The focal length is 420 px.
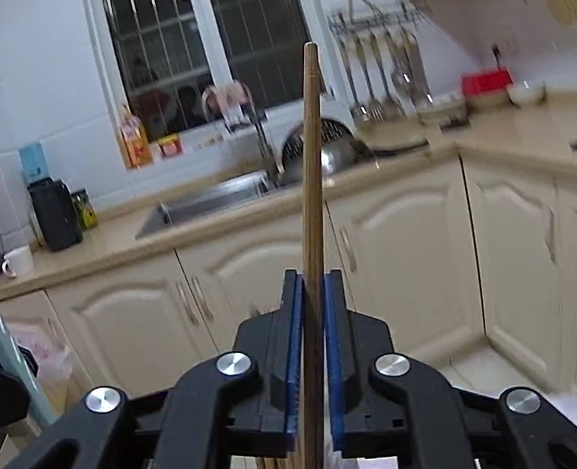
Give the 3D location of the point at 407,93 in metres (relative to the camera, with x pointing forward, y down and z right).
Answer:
(1.648, -0.583, 0.499)

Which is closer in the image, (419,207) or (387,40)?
(419,207)

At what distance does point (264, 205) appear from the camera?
1120mm

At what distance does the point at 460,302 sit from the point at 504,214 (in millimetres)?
399

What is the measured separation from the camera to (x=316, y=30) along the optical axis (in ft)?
5.250

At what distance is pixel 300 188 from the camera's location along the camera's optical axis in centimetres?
118.9

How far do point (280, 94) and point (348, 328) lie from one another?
1704mm

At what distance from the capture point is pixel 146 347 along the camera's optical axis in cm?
117.6

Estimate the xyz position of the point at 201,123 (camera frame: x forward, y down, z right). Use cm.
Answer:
(167.1, -44.8, -36.2)

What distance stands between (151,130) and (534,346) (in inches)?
63.41

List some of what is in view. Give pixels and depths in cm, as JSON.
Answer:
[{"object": "single wooden chopstick", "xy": [312, 194], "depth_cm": 14.0}]

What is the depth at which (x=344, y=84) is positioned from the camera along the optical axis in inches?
64.61

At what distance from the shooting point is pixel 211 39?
1574 mm

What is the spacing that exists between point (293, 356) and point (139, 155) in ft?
5.430

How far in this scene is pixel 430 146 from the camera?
1.171 m

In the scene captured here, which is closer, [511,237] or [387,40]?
[511,237]

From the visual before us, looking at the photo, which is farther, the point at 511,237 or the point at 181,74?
the point at 181,74

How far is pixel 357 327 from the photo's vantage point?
9.9cm
